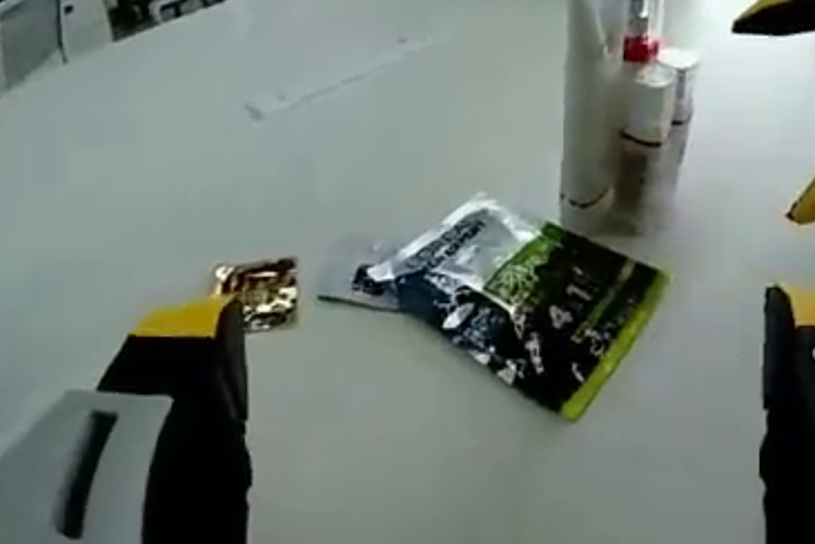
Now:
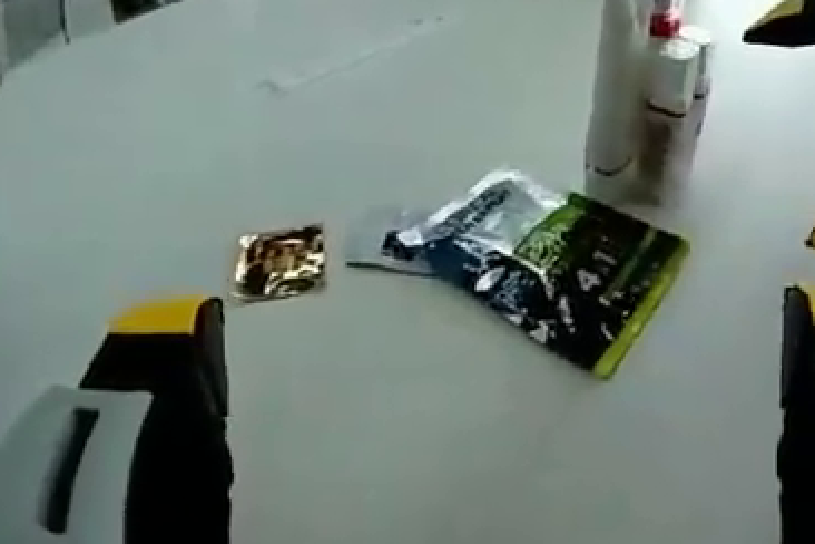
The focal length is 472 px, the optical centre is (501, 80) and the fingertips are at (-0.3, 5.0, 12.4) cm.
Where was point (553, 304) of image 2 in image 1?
[522, 343]
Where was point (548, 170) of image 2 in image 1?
[525, 199]
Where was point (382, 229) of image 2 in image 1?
[354, 262]
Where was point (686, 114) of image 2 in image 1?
[664, 142]
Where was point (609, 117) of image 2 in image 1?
[581, 146]
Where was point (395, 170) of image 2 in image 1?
[370, 201]
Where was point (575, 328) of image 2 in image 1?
[544, 368]
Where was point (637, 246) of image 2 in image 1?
[614, 280]
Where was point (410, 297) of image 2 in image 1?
[380, 334]
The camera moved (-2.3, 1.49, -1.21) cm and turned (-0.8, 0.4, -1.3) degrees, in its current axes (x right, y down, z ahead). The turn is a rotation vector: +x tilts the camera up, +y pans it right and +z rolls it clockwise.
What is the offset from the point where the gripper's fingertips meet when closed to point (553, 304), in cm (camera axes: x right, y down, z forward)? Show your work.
In image 1: (522, 343)
Lens distortion: too large to triangulate
Depth by eye ≈ 25.3 cm
Right of the camera ≈ 3.0 cm
Down from the camera ≈ 13.1 cm
Offset = (right, down, depth) - fingertips = (3.0, 13.1, 25.3) - (-0.3, 5.0, 12.4) = (3.3, 8.1, 12.9) cm
Is that point where the fingertips would close? no
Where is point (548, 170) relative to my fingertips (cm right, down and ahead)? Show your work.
In image 1: (525, 199)
Lens distortion: small
Corrected for the turn = (525, 199) rotated by (0.8, -0.4, 1.3) degrees = (519, 192)
Disparity in x = 519 - 548 = -29 px
Pixels from centre = 519 - 501 = 18 px
Depth = (focal length × move right - pixels from centre × move ahead) / disparity = (472 × (-2.3) - 18 × (-1.21)) / (-29) = (-1085.6 - (-21.78)) / (-29) = -1063.82 / (-29) = 36.7 cm
Right of the camera ≈ 3.7 cm
Down from the camera ≈ 7.2 cm
Offset = (right, down, depth) - fingertips = (3.7, 7.2, 36.7) - (-0.3, 5.0, 12.4) = (4.0, 2.2, 24.3) cm
Is that point where the fingertips would close? no
